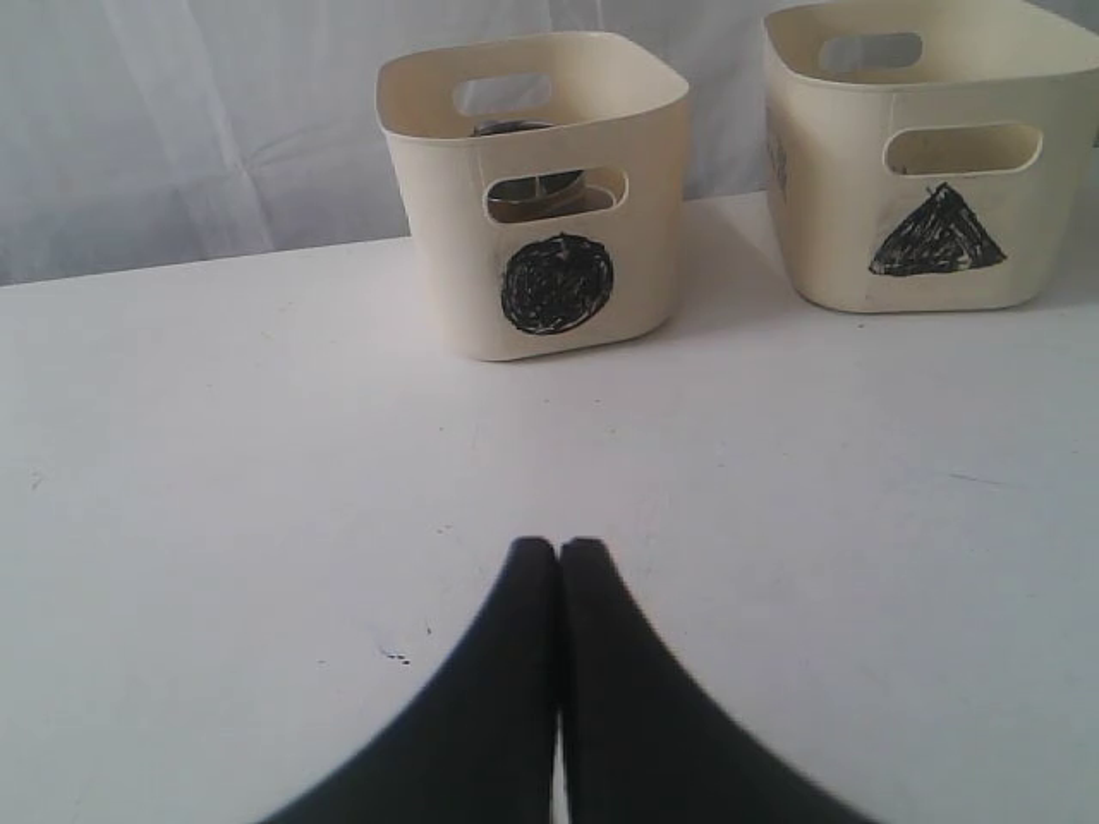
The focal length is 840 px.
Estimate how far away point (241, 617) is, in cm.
36.4
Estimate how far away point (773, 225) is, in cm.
65.6
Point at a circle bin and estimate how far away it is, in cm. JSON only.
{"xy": [528, 282], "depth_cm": 48.6}
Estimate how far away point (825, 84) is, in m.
0.448
